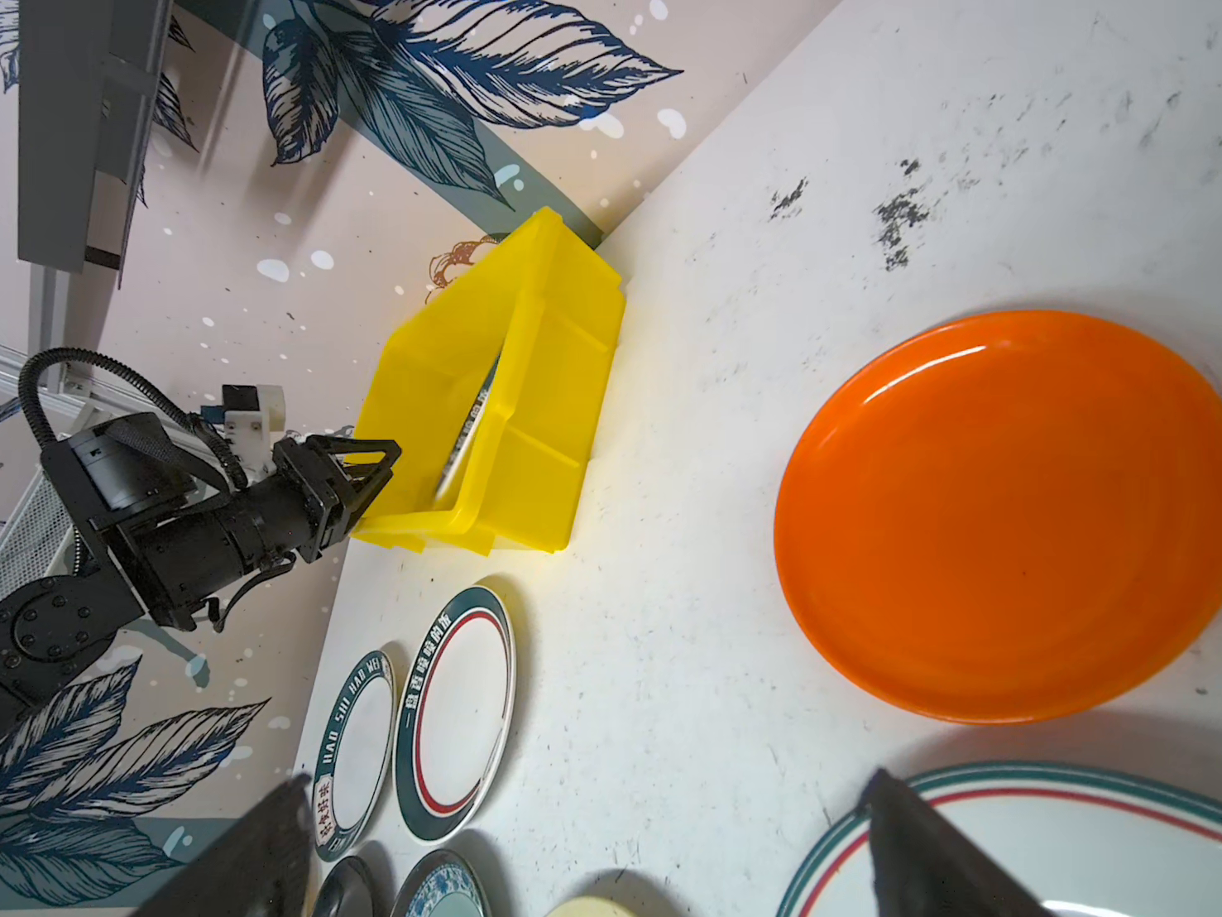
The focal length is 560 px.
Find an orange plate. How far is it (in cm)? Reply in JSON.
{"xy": [1016, 498], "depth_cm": 21.3}
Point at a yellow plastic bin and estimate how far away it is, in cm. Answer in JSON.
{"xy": [536, 308], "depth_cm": 39.3}
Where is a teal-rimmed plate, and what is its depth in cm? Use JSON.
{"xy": [1214, 901], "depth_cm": 14.7}
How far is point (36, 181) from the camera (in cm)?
35.9
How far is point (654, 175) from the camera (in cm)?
51.7
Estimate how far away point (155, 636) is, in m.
0.73
